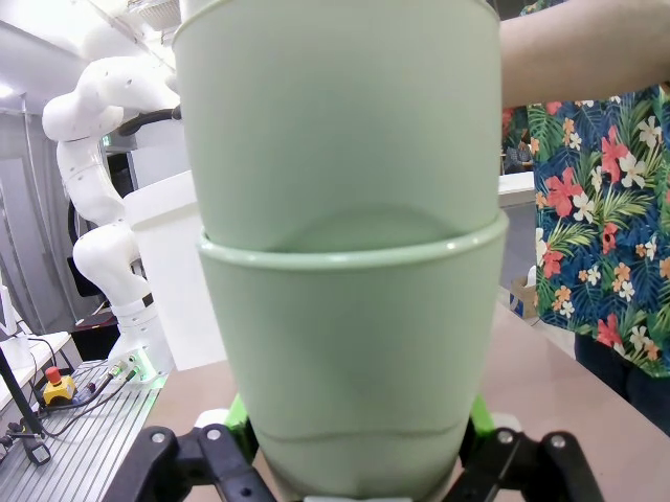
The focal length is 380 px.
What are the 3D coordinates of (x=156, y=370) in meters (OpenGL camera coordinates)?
(-0.456, -0.269, -0.854)

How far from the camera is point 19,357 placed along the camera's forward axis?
74.9 cm

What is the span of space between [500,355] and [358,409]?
48.1cm

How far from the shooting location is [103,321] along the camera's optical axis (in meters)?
2.151

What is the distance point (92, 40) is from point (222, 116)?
12.784 feet

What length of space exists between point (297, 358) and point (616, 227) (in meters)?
0.553

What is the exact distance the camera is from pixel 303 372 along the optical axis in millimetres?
76

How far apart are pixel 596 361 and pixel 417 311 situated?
0.700 meters

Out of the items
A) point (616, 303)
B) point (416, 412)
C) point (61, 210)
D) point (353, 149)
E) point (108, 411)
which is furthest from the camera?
point (61, 210)

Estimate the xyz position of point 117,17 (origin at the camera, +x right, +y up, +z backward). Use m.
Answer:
(-1.823, 2.072, -2.263)

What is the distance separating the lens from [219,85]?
2.39 inches

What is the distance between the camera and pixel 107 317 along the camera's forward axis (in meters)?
2.281

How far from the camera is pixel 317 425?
82 millimetres

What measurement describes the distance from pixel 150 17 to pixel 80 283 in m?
2.374

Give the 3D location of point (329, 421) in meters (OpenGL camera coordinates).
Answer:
(-0.002, -0.036, -0.081)

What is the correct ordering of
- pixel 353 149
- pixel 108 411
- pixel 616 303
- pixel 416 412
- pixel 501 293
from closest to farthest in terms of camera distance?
pixel 353 149
pixel 416 412
pixel 616 303
pixel 108 411
pixel 501 293

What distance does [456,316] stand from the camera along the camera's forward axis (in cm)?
7.4

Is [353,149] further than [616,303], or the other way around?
[616,303]

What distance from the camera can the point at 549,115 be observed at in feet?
1.686

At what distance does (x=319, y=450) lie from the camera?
0.086 m

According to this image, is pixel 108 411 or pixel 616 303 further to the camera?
pixel 108 411
